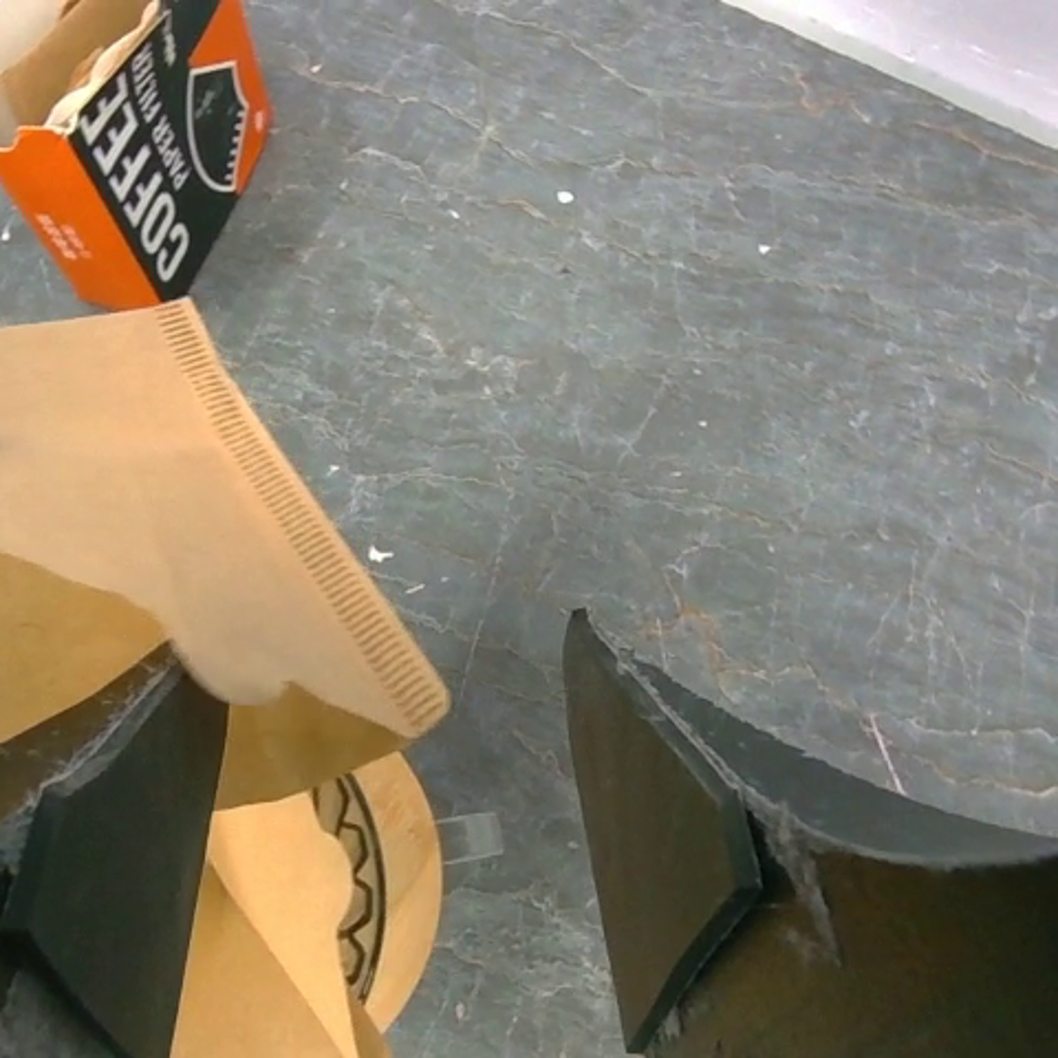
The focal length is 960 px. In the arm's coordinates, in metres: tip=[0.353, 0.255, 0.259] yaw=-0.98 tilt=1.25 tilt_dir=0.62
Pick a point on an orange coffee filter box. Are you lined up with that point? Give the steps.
Orange coffee filter box: pixel (102, 89)
Spot straight below the gripper: (404, 664)
Offset right in the picture ~ -0.122 m
Offset up in the picture ~ 0.241 m
Picture right, in the arm's axes = (cos(yaw), sin(yaw)) = (cos(-0.98), sin(-0.98)) = (0.557, -0.830)
Picture up, in the arm's axes = (-sin(yaw), cos(yaw)) = (0.830, 0.557)
Move = offset right * picture right + offset up * picture up = -0.122 * (0.557, -0.830) + 0.241 * (0.830, 0.557) = (0.132, 0.235) m
New position = tip + move = (0.353, 0.255) + (0.132, 0.235) = (0.485, 0.490) m
Distance to move = sqrt(0.132**2 + 0.235**2) = 0.270 m
Lined up (within 0.02 m)? 0.270 >= 0.02, so no
